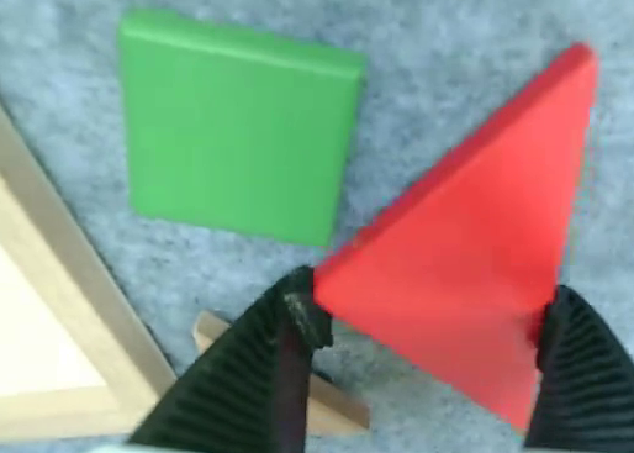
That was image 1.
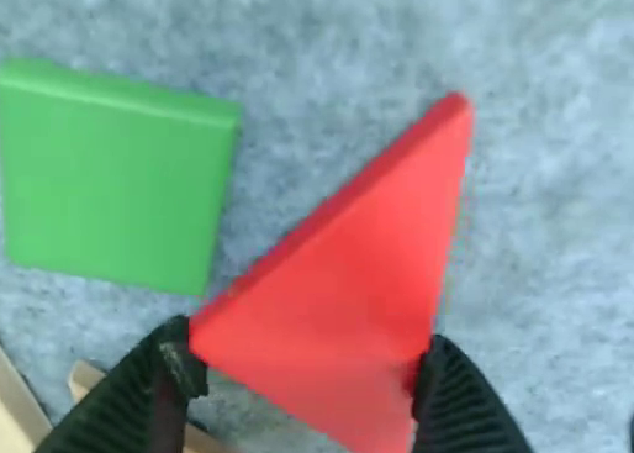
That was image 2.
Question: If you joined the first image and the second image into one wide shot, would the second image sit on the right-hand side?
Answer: yes

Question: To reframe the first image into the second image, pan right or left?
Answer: right

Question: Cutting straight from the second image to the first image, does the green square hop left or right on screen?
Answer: right

